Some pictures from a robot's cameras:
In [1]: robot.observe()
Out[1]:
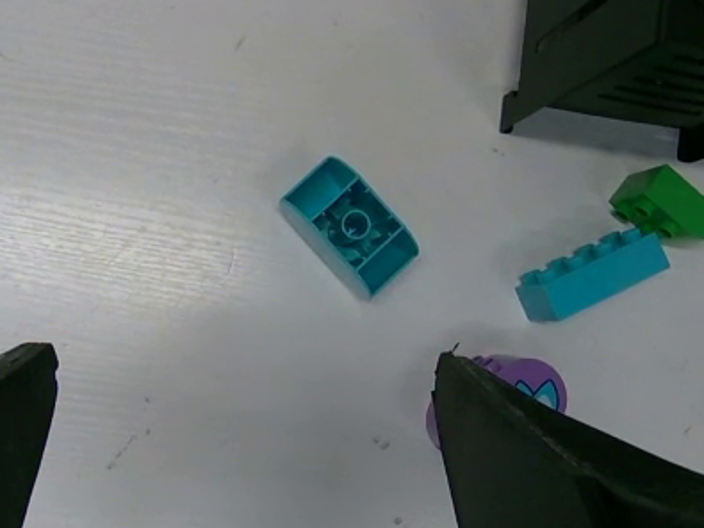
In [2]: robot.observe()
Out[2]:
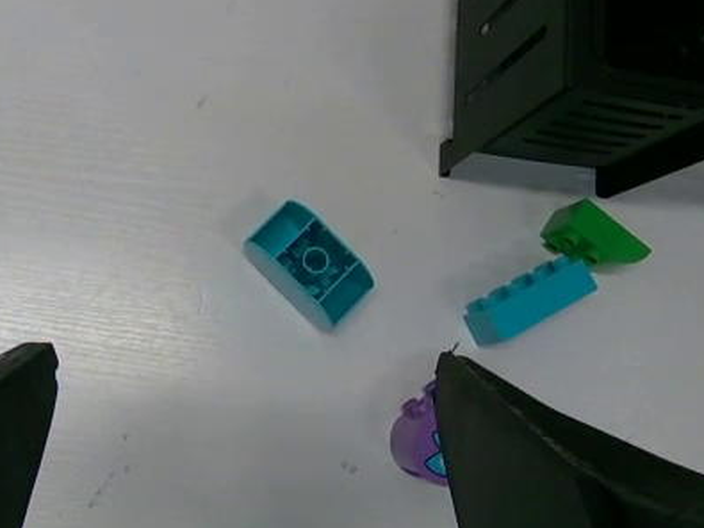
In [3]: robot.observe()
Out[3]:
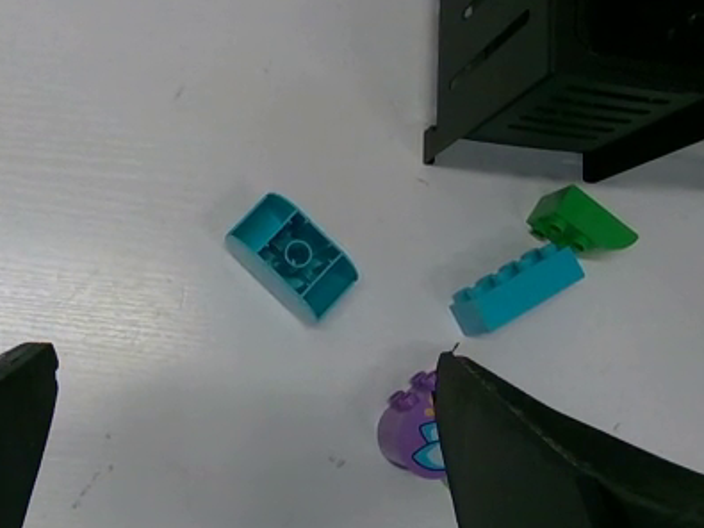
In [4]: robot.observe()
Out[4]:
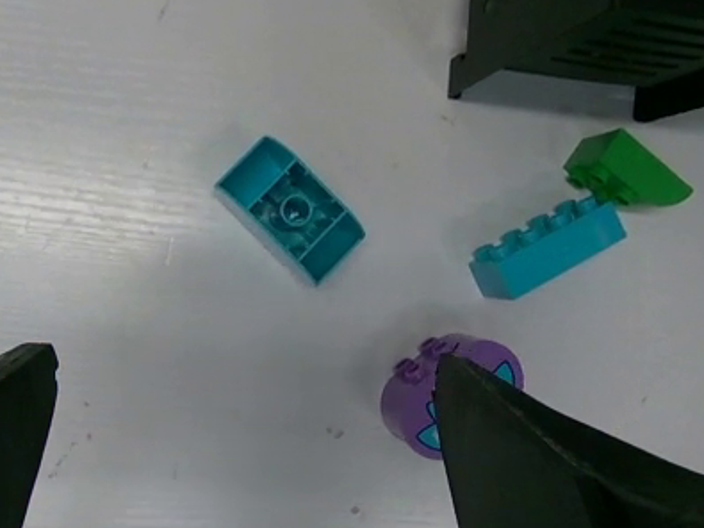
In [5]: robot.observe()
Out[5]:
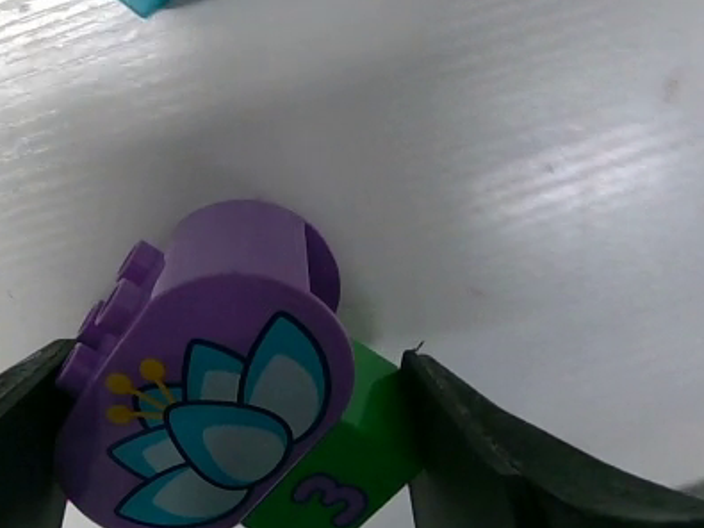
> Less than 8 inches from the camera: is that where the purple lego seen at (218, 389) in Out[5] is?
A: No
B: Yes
B: Yes
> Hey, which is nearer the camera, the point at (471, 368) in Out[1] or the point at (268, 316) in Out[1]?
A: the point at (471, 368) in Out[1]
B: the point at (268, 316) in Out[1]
A: the point at (471, 368) in Out[1]
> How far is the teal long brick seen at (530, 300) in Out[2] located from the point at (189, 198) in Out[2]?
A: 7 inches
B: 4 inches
A: 7 inches
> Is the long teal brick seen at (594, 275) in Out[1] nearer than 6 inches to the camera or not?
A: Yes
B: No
B: No
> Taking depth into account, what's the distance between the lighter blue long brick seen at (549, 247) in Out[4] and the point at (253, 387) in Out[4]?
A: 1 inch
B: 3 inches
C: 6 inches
C: 6 inches
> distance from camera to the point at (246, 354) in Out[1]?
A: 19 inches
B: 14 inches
B: 14 inches
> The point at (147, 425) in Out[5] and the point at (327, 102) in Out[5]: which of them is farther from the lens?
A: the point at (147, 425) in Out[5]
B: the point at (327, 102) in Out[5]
B: the point at (327, 102) in Out[5]
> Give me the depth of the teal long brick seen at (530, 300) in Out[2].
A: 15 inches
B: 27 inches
A: 15 inches
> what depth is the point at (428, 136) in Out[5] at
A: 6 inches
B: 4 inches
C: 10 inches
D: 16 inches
A: 6 inches
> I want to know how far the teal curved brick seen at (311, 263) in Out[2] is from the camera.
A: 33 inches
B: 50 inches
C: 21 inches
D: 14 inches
D: 14 inches
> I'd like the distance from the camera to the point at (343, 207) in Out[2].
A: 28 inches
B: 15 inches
B: 15 inches
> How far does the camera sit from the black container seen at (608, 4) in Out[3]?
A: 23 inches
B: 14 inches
B: 14 inches
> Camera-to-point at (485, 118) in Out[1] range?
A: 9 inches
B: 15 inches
B: 15 inches
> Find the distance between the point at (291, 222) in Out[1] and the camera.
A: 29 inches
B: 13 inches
B: 13 inches
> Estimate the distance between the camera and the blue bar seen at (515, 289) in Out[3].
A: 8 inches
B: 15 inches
B: 15 inches
